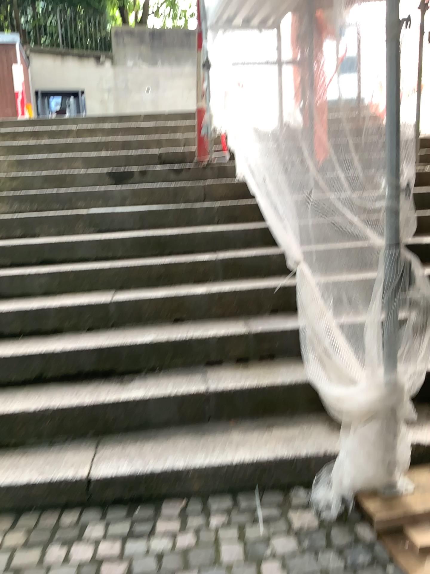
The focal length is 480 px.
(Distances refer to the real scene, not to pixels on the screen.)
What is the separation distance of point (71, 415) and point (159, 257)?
1.33 metres

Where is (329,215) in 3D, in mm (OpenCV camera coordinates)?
(588, -334, 2438)

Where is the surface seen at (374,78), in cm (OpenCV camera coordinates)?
(58, -73, 173)

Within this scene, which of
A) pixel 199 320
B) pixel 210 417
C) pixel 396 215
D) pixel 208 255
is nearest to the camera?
pixel 396 215

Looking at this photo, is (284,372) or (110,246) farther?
(110,246)

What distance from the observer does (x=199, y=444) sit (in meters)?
2.09

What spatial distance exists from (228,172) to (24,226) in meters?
1.81

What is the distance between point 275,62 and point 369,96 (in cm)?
146

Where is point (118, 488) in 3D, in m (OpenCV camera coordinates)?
(-0.39, 0.86, 1.97)

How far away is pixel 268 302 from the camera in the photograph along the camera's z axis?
287 centimetres

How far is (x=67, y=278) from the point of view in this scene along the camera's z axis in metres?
3.15

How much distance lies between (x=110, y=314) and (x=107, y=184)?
166 centimetres

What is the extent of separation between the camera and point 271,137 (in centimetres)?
326

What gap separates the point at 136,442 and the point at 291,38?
7.83ft

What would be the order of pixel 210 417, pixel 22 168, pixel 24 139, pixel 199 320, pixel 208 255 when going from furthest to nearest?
pixel 24 139 > pixel 22 168 > pixel 208 255 > pixel 199 320 > pixel 210 417

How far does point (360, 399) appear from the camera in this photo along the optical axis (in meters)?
1.96

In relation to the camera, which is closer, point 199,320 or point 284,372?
point 284,372

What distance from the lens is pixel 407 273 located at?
1.72 metres

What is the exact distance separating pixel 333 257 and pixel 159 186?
2135mm

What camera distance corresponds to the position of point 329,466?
79.5 inches

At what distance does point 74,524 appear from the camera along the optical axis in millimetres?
1820

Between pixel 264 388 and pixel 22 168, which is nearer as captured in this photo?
pixel 264 388

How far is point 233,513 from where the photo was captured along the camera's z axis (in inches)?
72.5
